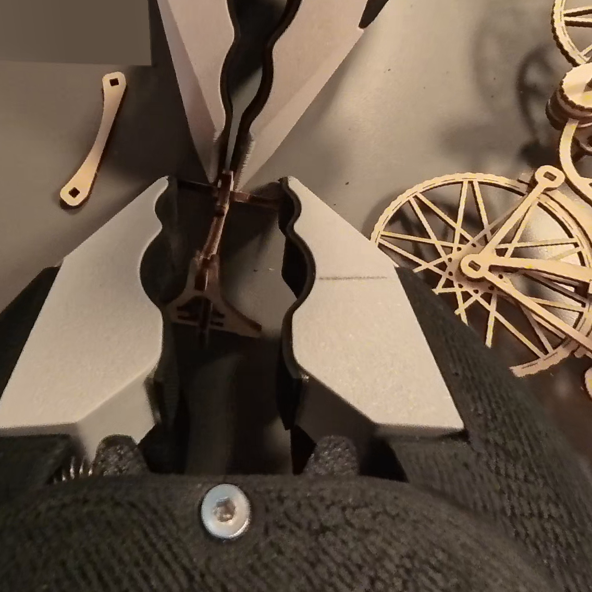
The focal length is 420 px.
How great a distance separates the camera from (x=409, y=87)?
0.540 ft

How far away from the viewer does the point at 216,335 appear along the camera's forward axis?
0.14m

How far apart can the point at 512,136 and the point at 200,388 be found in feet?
0.49

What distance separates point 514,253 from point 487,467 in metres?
0.11

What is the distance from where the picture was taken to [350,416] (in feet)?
0.23

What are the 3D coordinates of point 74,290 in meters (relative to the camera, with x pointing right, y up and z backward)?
(-0.047, 0.001, -0.083)

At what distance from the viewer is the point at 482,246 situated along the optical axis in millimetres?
147

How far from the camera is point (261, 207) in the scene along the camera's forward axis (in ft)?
0.49

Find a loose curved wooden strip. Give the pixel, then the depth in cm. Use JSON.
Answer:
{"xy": [95, 147], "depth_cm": 13.8}

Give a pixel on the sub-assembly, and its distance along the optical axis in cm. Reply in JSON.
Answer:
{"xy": [209, 266], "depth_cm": 12.5}

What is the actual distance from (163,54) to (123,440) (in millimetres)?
150

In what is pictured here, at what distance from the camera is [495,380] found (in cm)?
8.0

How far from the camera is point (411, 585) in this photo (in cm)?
5.3

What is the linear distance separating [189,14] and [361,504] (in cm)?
11.8

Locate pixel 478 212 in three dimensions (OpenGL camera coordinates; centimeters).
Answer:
(5.9, 3.0, -14.9)

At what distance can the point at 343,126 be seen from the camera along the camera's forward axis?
0.16 metres
